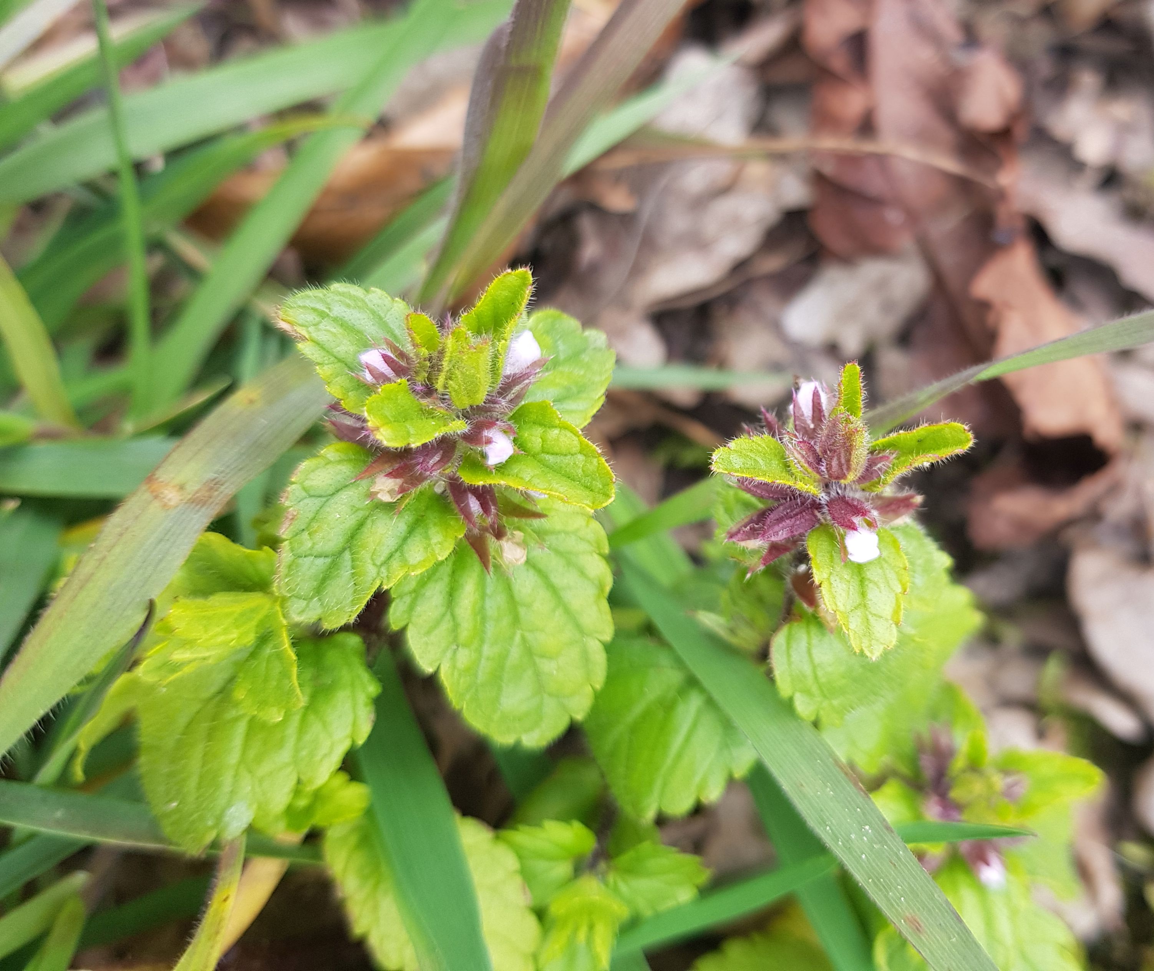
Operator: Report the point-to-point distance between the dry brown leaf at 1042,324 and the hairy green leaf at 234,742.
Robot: Approx. 11.9 cm
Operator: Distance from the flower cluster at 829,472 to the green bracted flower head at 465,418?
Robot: Approx. 2.9 cm
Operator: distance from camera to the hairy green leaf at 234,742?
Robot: Approx. 7.9 cm
